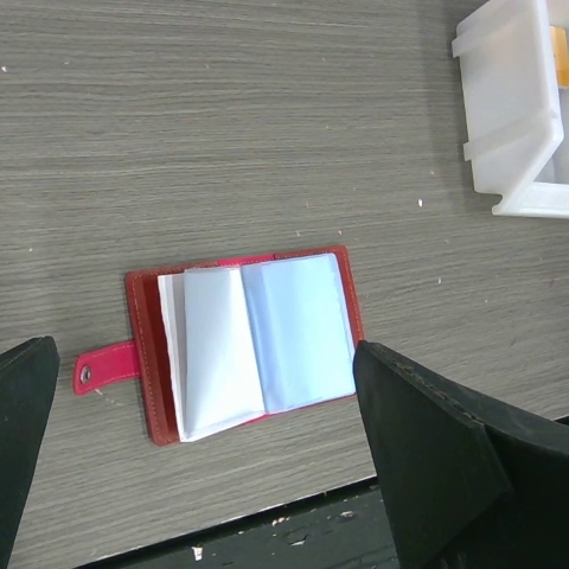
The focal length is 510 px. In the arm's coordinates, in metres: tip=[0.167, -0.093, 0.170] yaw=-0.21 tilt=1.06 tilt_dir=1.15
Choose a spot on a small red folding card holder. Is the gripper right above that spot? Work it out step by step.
Small red folding card holder: at (127, 360)
Where the gripper would land: (109, 354)
Offset right in the picture ≈ 0.011 m
Offset up in the picture ≈ -0.004 m
Picture right, in the arm's axes = (cos(yaw), sin(yaw)) = (cos(-0.21), sin(-0.21)) = (0.978, -0.208)
Picture up, in the arm's axes = (-sin(yaw), cos(yaw)) = (0.208, 0.978)
Move = offset right × picture right + offset up × picture up = 0.011 × (0.978, -0.208) + (-0.004) × (0.208, 0.978) = (0.010, -0.006) m
New position = tip + move = (0.167, -0.093) + (0.010, -0.006) = (0.177, -0.099) m
Distance to move = √(0.010² + (-0.006)²) = 0.012 m
Lined up (within 0.02 m)? 0.012 < 0.02, so yes
